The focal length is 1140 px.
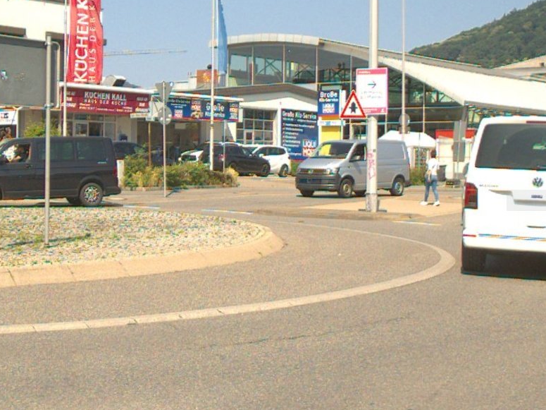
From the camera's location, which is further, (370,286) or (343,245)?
(343,245)

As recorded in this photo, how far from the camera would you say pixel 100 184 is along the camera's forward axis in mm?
32626

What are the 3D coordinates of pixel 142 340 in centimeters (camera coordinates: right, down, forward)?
(-104, 103, 906)

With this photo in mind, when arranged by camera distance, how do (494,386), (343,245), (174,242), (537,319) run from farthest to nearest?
(343,245)
(174,242)
(537,319)
(494,386)

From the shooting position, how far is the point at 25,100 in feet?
48.2

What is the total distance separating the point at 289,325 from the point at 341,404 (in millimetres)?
3002

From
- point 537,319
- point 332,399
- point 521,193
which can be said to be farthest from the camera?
point 521,193

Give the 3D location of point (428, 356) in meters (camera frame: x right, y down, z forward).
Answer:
(1.16, 1.08, 8.80)

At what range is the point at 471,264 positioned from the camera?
15.1m

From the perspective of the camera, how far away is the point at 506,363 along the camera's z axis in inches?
340

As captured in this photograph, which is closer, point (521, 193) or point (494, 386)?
point (494, 386)

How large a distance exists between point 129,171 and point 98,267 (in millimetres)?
27094

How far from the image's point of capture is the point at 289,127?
70.2 metres

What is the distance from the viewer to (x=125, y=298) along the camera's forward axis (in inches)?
437

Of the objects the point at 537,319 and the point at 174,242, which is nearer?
the point at 537,319

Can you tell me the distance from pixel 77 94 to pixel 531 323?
144ft

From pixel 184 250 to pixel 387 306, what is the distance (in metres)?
3.79

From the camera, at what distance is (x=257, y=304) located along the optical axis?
36.2 ft

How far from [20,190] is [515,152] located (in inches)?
783

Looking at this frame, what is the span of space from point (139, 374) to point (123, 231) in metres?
9.96

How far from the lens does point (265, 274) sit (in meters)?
13.5

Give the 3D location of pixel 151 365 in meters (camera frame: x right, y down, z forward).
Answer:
(-0.86, 1.08, 8.05)

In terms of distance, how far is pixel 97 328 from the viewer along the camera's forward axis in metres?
9.58
